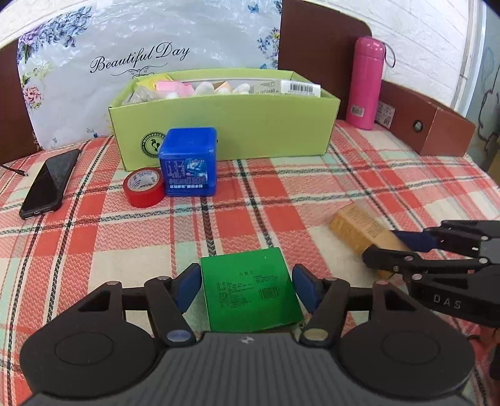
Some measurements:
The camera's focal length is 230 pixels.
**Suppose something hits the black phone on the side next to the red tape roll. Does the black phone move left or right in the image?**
left

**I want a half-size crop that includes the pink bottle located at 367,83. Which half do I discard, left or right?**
left

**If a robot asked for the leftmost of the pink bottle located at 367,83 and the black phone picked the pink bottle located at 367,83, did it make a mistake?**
yes

